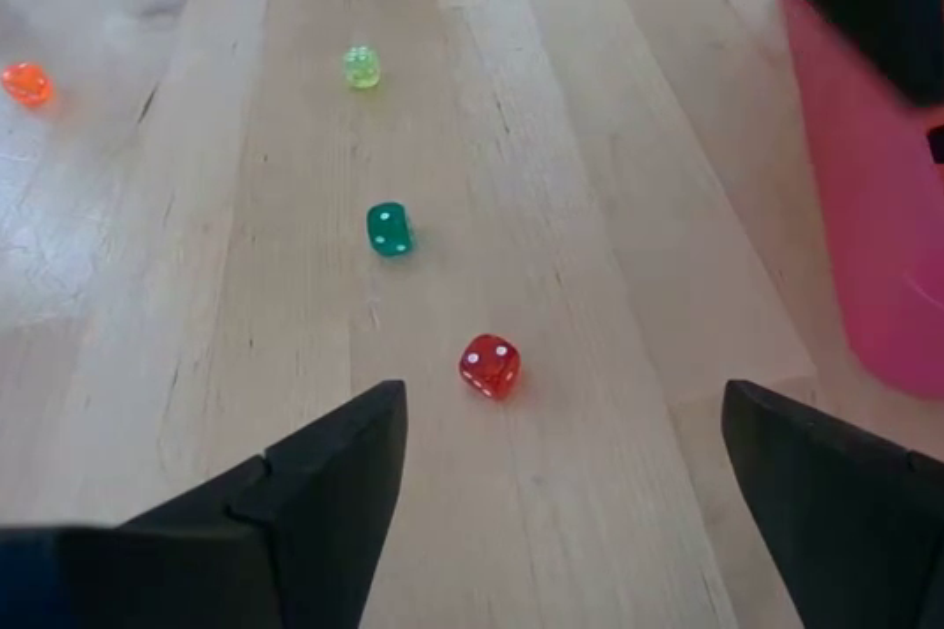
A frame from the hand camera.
**Question:** Which of the green die @ 390,226 and the dice @ 492,358 is closer to the fingertips?
**Answer:** the dice

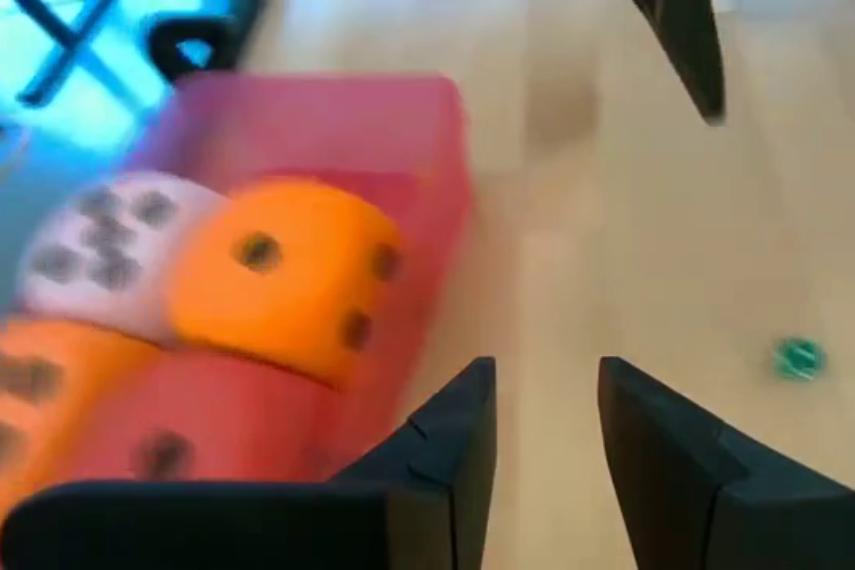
**Question:** Which of the pale pink die @ 97,260 and the orange die @ 287,262 is closer to the fingertips?
**Answer:** the orange die

